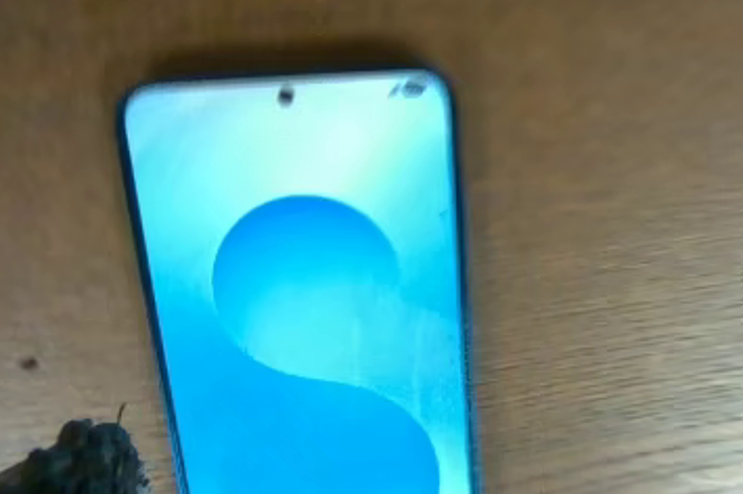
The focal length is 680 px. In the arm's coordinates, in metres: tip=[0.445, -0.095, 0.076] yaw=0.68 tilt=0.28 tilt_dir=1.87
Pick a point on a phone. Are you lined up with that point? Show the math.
Phone: pixel (294, 170)
Where the gripper would land: (438, 310)
Offset right in the image ≈ -0.033 m
Offset up in the image ≈ 0.034 m
Image right, in the arm's axes = (cos(yaw), sin(yaw)) = (cos(0.68), sin(0.68)) = (0.778, 0.629)
Image up, in the arm's axes = (-sin(yaw), cos(yaw)) = (-0.629, 0.778)
Move = offset right · image right + offset up · image up = -0.033 · (0.778, 0.629) + 0.034 · (-0.629, 0.778) = (-0.047, 0.006) m
New position = tip + move = (0.445, -0.095) + (-0.047, 0.006) = (0.398, -0.089) m
Distance to move = √((-0.047)² + 0.006²) = 0.047 m
Lined up (within 0.02 m)? 0.047 ≥ 0.02, so no
